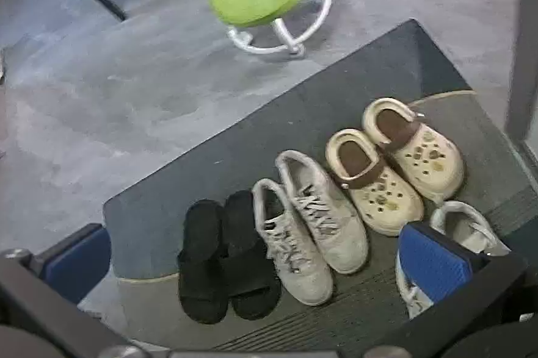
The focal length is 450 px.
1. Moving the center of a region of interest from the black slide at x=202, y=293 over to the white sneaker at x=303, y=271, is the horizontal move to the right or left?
right
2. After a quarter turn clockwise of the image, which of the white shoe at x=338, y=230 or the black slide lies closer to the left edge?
the black slide
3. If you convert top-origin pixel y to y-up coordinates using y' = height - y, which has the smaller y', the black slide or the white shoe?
the black slide
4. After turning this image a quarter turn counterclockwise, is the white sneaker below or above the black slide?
above
